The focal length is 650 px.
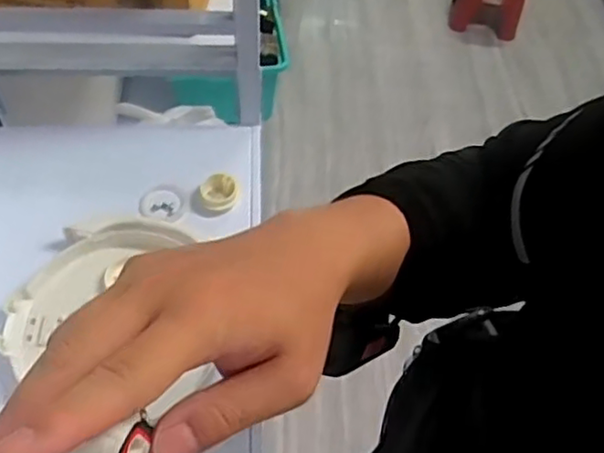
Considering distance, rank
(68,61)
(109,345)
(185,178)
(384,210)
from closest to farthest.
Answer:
(109,345)
(384,210)
(68,61)
(185,178)

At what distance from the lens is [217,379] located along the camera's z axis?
27.2 centimetres

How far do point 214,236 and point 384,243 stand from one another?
42.1cm

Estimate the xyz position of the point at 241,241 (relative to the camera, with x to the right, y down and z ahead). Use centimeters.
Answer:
(-2.9, 0.7, 30.5)

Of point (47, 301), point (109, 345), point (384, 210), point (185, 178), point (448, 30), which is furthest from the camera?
point (448, 30)

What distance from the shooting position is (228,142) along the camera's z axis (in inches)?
32.99

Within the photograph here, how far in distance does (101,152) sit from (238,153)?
0.617 ft

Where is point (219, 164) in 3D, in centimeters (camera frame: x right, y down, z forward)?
(-10.9, -8.2, 85.7)

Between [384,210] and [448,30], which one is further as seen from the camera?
[448,30]

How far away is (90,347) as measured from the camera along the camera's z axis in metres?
0.236

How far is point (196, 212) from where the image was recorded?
0.747 meters

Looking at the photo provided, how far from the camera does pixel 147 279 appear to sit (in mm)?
270

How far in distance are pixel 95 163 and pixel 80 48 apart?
0.165 m

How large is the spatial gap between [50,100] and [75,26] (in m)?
0.739

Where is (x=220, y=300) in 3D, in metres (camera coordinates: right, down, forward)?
(-0.032, 0.029, 0.255)

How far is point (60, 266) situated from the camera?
2.226ft

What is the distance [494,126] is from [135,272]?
7.952ft

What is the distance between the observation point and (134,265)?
0.286 meters

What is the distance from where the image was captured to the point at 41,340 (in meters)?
0.648

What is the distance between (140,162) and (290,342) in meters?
0.658

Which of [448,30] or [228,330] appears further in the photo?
[448,30]

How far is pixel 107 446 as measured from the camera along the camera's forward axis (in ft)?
0.736
